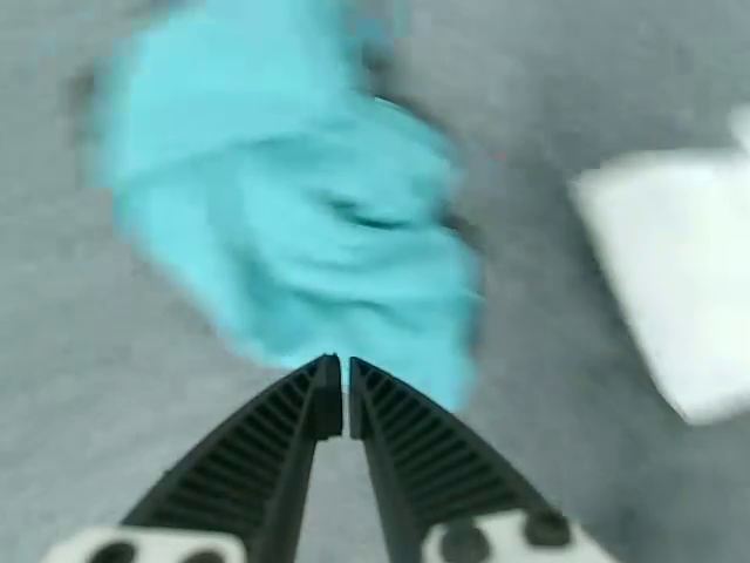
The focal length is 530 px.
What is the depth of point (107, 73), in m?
0.31
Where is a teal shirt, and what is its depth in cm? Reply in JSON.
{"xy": [294, 199], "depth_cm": 24.0}
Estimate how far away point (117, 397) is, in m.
0.30
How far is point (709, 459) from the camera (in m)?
0.27
